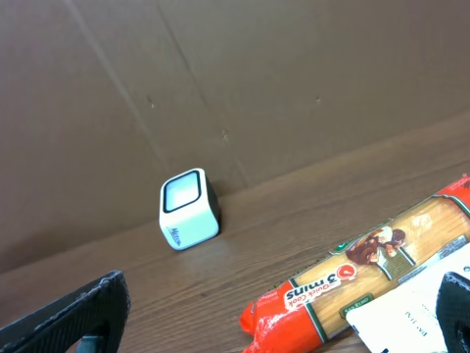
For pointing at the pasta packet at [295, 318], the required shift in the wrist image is down.
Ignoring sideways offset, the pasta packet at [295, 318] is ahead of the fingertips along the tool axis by 5.1 inches.
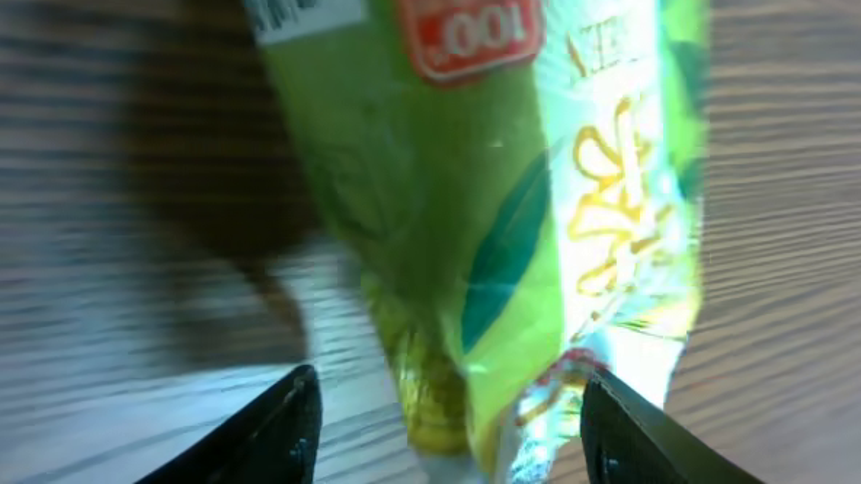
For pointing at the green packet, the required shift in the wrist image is up.
